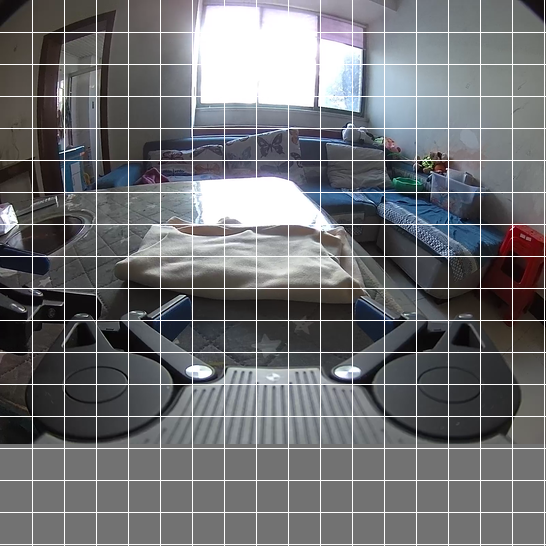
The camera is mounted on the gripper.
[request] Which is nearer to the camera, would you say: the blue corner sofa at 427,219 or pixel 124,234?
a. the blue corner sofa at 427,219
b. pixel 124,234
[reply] b. pixel 124,234
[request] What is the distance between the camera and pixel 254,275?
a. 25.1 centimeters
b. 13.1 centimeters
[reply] a. 25.1 centimeters
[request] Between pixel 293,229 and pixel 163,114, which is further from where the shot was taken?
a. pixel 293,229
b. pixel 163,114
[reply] b. pixel 163,114
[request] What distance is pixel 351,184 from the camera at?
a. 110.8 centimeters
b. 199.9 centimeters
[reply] b. 199.9 centimeters
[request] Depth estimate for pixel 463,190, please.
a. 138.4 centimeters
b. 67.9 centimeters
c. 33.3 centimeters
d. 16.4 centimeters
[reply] a. 138.4 centimeters
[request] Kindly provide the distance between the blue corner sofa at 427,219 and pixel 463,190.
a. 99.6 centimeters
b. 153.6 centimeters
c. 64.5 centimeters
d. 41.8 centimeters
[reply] d. 41.8 centimeters
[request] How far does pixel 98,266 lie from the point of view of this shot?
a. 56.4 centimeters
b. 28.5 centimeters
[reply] b. 28.5 centimeters
